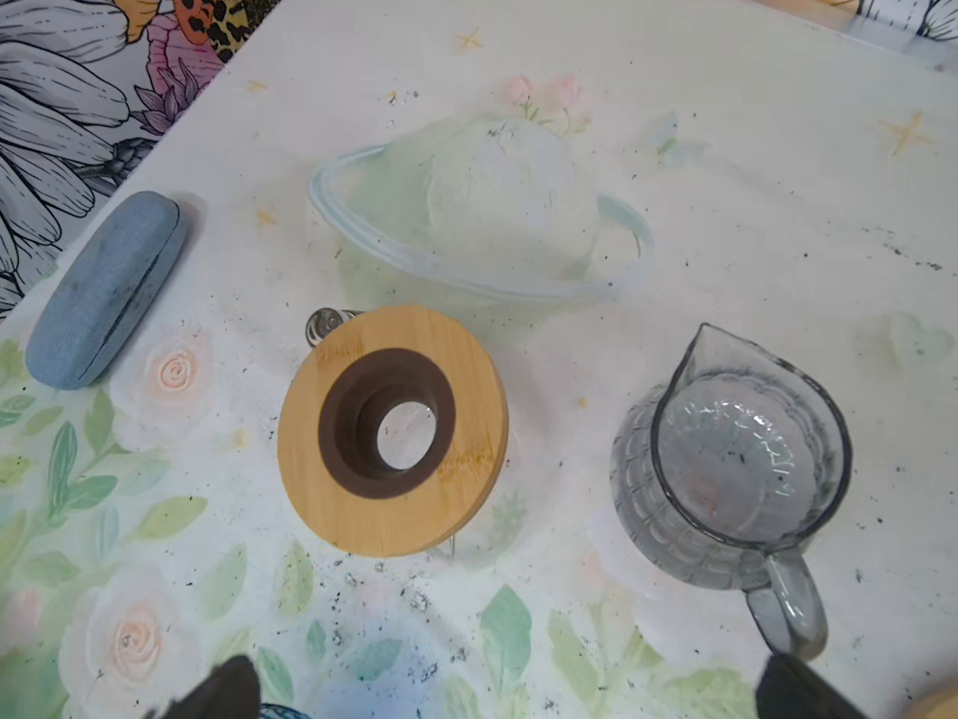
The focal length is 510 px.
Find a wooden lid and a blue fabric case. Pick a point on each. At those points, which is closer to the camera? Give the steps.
Wooden lid: pixel (399, 354), depth ≈ 21.8 cm
Blue fabric case: pixel (107, 291), depth ≈ 37.9 cm
Comparison: 21.8 < 37.9
Closer: wooden lid
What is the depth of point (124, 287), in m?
0.39
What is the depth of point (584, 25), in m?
0.41
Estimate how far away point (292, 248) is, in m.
0.40
